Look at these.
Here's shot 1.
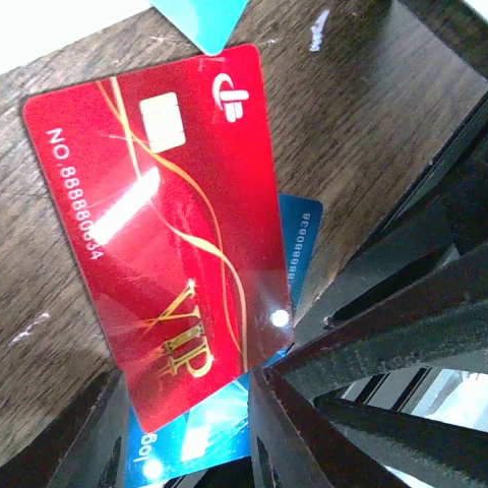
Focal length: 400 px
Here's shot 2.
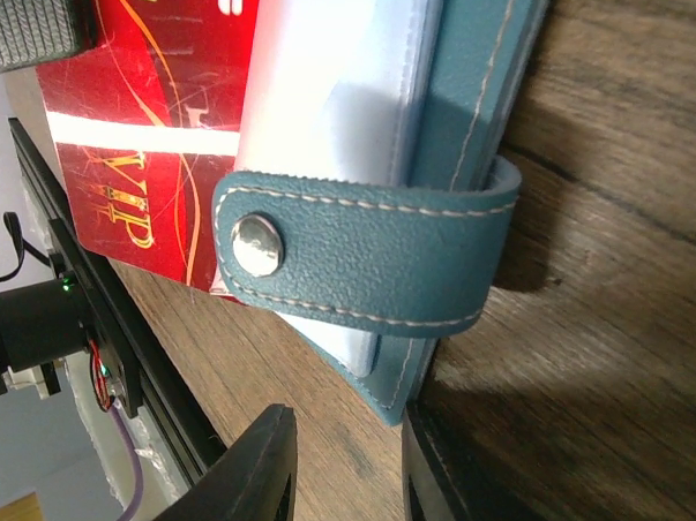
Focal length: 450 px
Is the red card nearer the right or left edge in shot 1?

left

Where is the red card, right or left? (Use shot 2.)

left

